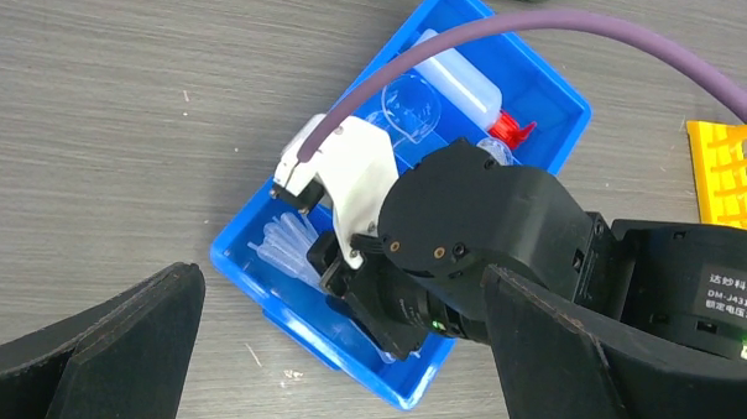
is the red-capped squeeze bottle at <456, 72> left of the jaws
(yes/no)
No.
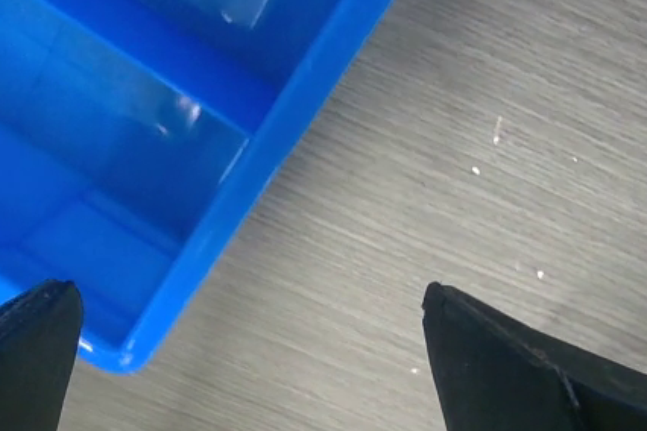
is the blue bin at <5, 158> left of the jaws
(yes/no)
Yes.
